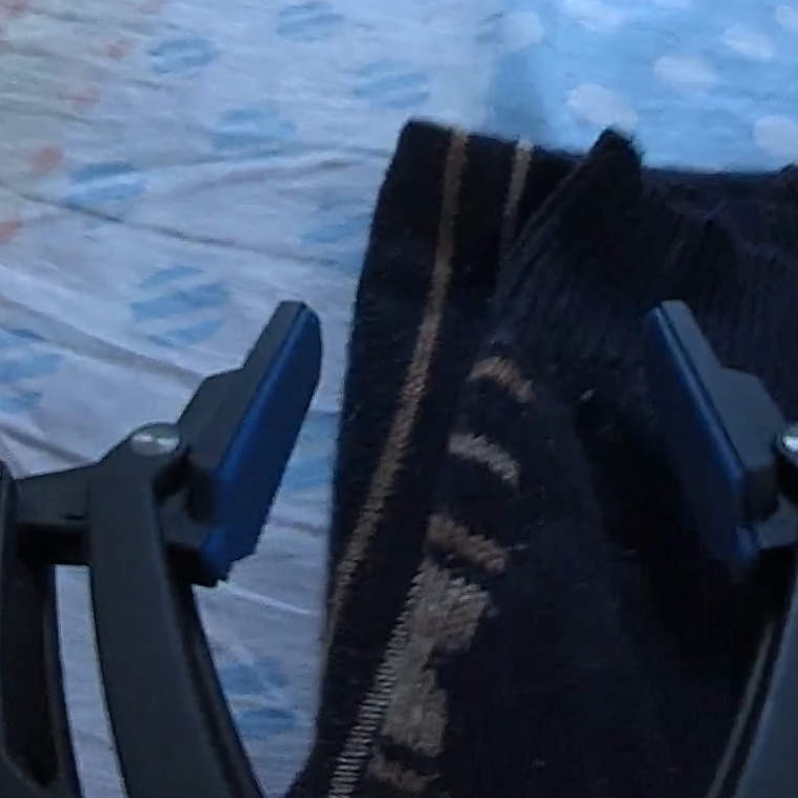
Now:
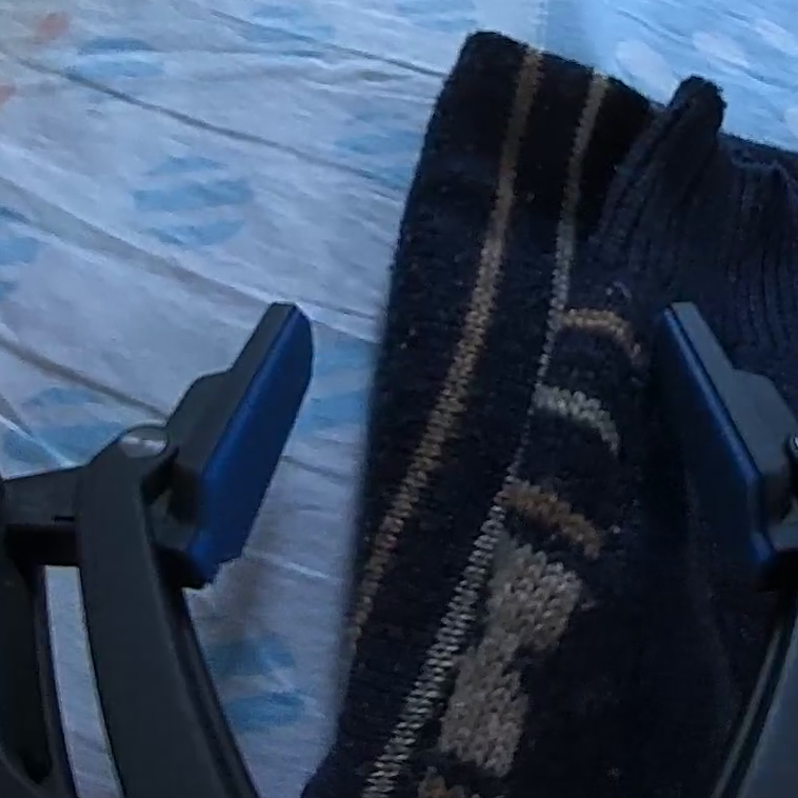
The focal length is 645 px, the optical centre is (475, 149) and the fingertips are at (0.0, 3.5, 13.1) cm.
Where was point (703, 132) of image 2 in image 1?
[614, 186]
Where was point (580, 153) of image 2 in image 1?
[510, 222]
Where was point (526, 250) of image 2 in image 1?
[460, 321]
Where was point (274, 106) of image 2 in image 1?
[245, 209]
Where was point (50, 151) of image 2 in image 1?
[57, 275]
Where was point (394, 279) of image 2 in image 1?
[348, 358]
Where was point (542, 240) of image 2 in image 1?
[474, 311]
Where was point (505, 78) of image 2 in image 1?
[435, 163]
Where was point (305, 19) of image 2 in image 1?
[269, 118]
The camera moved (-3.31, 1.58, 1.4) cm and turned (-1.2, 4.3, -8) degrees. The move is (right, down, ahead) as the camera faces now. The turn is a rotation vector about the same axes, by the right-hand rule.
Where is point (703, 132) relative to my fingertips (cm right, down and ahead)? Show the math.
In image 1: (614, 186)
Lens distortion: small
Corrected for the turn = (614, 186) rotated by (1.2, -4.3, 8) degrees = (559, 187)
Parallax in x = 559 - 703 = -144 px
Pixels from centre = 559 - 475 = 84 px
Depth = (focal length · move right - pixels from centre · move ahead) / parallax = (645 · (-3.31) - 84 · 1.4) / (-144) = (-2134.95 - 117.6) / (-144) = -2252.55 / (-144) = 15.6 cm
Right of the camera ≈ 5.8 cm
Down from the camera ≈ -0.4 cm
From the fingertips = (right, down, depth) - fingertips = (5.8, -0.4, 15.6) - (0.0, 3.5, 13.1) = (5.8, -3.9, 2.5) cm
Between the fingers? no
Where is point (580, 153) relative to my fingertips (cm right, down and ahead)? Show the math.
In image 1: (510, 222)
Lens distortion: small
Corrected for the turn = (510, 222) rotated by (1.2, -4.3, 8) degrees = (452, 209)
Parallax in x = 452 - 580 = -128 px
Pixels from centre = 452 - 475 = -23 px
Depth = (focal length · move right - pixels from centre · move ahead) / parallax = (645 · (-3.31) - (-23) · 1.4) / (-128) = (-2134.95 - (-32.2)) / (-128) = -2102.75 / (-128) = 16.4 cm
Right of the camera = (x - centre x) · depth / focal length = (580 - 475) · 16.4 / 645 = 2.7 cm
Down from the camera = (y - centre y) · depth / focal length = (153 - 149) · 16.4 / 645 = 0.1 cm
From the fingertips = (right, down, depth) - fingertips = (2.7, 0.1, 16.4) - (0.0, 3.5, 13.1) = (2.7, -3.4, 3.3) cm
Between the fingers? no
